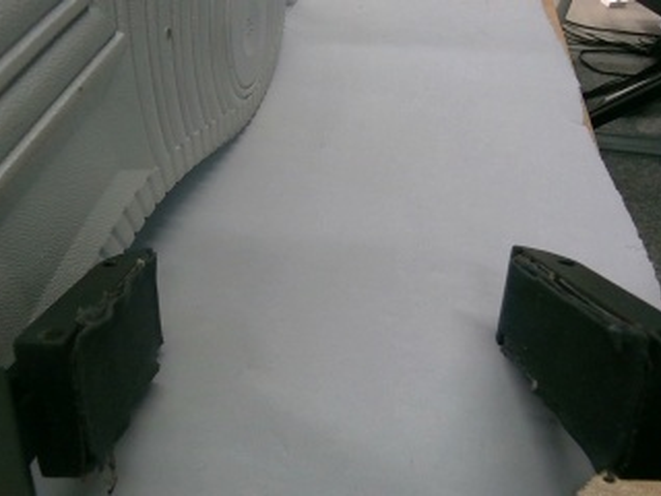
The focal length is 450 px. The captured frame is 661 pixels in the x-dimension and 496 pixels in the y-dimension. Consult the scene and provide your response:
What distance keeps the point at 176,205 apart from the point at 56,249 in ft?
0.183

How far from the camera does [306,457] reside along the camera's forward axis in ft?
0.294

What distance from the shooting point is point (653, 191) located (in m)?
1.075

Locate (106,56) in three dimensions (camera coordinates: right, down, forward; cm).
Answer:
(-4.3, -3.6, 8.1)

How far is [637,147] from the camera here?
1173 millimetres

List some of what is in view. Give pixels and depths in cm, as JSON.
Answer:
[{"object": "white sneaker", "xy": [60, 125], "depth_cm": 7.5}]

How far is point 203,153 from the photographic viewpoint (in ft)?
0.426

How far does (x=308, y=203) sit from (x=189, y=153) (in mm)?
38

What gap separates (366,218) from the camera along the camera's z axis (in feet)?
0.439

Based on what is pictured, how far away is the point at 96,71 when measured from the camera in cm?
7.9

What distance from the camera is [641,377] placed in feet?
0.213

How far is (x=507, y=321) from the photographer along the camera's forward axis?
3.65 inches

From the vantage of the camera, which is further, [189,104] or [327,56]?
[327,56]

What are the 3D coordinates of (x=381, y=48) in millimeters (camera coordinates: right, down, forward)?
(22, -90, 205)

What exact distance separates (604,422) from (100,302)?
0.078m

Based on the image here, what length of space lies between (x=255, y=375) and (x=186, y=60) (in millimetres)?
79

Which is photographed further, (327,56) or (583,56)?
(583,56)

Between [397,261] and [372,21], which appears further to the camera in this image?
[372,21]
